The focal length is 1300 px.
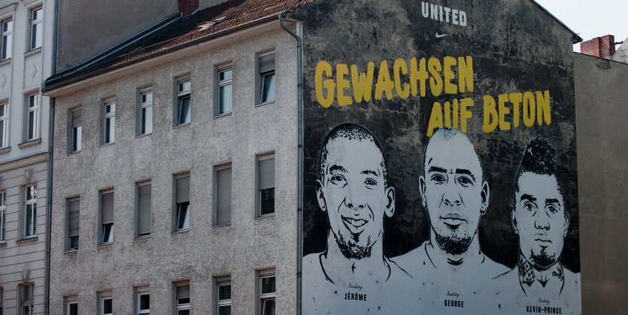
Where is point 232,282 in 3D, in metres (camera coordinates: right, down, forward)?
(-2.23, 3.38, 35.31)

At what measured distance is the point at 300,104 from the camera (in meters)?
34.1

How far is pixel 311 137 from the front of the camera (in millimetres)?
34188

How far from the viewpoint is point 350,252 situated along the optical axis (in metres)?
34.3

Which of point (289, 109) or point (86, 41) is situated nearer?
point (289, 109)

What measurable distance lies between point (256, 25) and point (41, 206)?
11662 mm

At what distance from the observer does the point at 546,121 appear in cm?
4047

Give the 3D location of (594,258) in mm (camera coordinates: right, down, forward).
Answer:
(9127, 3291, 42281)

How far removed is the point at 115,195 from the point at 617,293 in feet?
55.0

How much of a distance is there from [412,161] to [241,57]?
5.59m

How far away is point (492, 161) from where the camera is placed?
3850cm

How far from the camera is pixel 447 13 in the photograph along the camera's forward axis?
125ft

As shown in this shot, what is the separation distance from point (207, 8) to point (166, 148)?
7958 millimetres

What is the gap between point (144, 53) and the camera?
3991 centimetres

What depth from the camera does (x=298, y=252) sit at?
110ft

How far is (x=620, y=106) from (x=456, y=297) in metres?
11.7

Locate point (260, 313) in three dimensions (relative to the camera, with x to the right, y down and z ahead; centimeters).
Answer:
(-142, 415, 3459)

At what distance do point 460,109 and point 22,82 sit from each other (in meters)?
15.9

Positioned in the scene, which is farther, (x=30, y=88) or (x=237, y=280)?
(x=30, y=88)

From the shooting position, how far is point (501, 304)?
37750 mm
